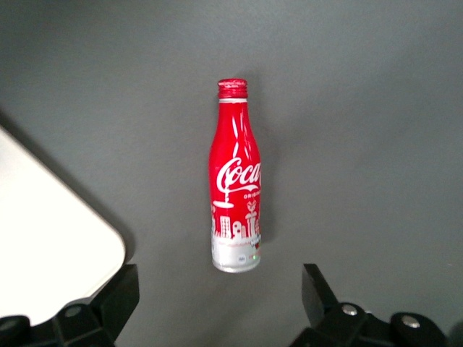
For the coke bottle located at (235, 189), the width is 5 cm.
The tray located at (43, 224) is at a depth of 30 cm.
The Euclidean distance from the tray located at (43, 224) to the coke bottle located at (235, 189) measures 22 cm.
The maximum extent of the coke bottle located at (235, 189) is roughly 19 cm.
